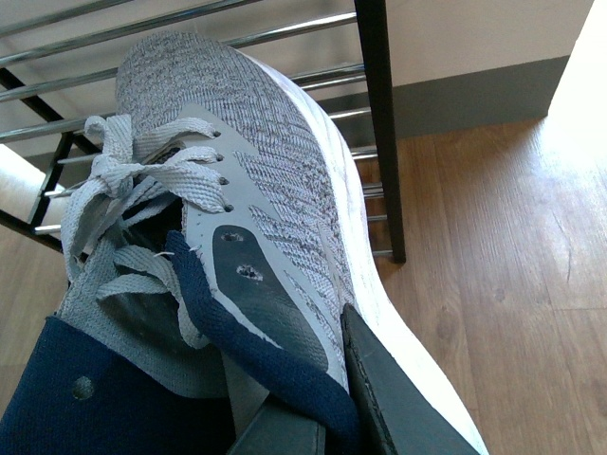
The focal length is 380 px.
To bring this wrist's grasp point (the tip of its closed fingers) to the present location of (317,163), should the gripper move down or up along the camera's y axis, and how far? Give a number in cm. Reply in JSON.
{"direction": "up", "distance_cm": 4.6}

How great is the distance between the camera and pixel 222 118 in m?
0.132

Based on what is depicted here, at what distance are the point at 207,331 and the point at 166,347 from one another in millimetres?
46

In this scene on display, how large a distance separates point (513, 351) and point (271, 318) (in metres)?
0.531

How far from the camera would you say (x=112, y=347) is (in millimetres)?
97

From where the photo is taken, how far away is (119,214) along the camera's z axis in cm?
10.4

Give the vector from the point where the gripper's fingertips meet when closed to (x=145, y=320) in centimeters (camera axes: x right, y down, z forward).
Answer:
(-5.1, 0.2, 0.2)

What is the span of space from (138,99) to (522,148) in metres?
0.608

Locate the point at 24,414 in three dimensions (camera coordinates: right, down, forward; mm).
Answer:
(-64, 42, 85)

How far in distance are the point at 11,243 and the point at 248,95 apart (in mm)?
856

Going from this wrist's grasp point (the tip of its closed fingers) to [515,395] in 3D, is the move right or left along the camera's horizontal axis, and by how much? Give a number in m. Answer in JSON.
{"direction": "right", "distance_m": 0.263}

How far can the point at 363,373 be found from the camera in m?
0.070

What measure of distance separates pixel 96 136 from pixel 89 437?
9.1 cm

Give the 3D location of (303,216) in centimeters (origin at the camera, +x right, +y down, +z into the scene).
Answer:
(0.0, -0.4, 10.7)

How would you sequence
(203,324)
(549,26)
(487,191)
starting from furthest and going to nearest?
1. (487,191)
2. (549,26)
3. (203,324)

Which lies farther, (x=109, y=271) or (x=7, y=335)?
(x=7, y=335)

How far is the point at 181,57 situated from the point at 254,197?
97 mm

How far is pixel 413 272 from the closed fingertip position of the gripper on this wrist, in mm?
505

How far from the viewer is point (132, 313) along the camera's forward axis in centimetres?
10.1

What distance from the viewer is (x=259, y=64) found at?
0.156 meters

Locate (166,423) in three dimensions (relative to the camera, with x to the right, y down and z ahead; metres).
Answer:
(-0.037, 0.052, 0.101)

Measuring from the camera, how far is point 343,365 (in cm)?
7.5

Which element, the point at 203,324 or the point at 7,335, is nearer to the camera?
the point at 203,324

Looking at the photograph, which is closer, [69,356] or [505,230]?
[69,356]

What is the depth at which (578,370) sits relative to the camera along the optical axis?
464 mm

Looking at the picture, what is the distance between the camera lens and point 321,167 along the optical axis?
13.1cm

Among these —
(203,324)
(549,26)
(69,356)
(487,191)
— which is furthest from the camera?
(487,191)
